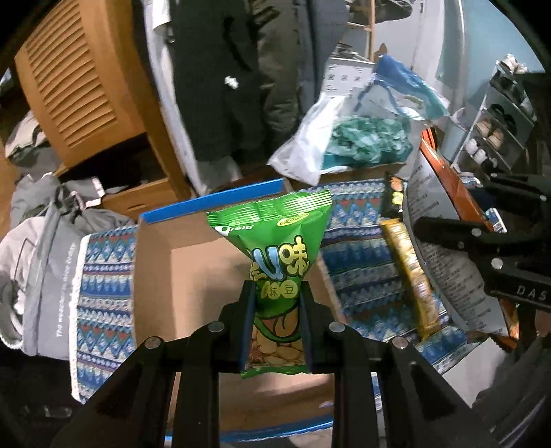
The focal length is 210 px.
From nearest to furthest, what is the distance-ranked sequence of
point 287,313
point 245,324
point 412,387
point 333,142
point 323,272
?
point 412,387, point 245,324, point 287,313, point 323,272, point 333,142

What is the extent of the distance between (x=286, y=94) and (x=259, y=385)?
56.0 cm

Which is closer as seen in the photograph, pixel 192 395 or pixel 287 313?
pixel 192 395

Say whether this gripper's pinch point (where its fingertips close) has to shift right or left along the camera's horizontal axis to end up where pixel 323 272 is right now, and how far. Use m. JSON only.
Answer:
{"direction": "right", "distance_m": 0.052}

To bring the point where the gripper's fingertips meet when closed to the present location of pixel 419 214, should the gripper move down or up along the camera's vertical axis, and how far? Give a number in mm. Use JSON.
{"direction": "up", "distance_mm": 47}

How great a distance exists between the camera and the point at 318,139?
18.93 inches

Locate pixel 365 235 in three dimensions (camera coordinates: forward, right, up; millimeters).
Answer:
(355, 163, -6)

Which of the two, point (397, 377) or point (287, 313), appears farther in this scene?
point (287, 313)

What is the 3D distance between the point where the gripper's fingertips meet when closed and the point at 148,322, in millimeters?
203

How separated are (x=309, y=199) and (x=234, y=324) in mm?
89

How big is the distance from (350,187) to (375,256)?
5.76 inches

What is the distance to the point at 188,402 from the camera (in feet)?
0.133

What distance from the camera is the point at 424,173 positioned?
0.108 m

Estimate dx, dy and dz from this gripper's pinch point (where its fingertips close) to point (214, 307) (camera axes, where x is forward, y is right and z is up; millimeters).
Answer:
(178, -94, -83)

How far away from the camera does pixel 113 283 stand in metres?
0.328

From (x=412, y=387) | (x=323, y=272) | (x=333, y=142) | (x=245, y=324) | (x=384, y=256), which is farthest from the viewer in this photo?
(x=333, y=142)

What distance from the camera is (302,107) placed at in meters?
0.472

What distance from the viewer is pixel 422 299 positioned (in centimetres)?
26.7

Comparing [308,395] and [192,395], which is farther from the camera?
[308,395]

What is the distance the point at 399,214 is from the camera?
1.197 feet

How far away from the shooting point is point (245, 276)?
1.098 ft

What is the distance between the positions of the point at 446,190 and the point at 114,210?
981mm

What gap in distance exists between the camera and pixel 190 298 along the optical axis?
31.6 centimetres

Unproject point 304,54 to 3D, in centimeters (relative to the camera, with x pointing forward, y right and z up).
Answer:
(35.2, 6.8, 40.6)

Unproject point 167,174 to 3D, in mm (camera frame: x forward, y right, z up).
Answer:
(661, -377, 202)

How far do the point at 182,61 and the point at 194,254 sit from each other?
431 millimetres
